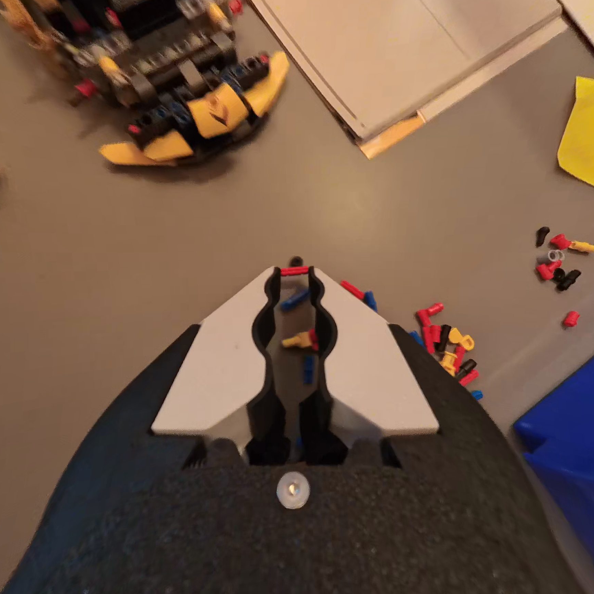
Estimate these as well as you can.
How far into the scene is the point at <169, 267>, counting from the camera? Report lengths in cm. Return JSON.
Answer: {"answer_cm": 15.8}
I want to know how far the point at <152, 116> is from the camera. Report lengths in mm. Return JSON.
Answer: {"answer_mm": 144}
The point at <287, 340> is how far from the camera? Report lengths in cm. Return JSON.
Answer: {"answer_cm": 15.4}
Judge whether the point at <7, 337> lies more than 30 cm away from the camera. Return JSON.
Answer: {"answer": false}
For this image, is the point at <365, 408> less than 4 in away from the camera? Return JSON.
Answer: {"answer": true}
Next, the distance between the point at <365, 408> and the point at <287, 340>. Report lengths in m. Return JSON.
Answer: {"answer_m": 0.090}
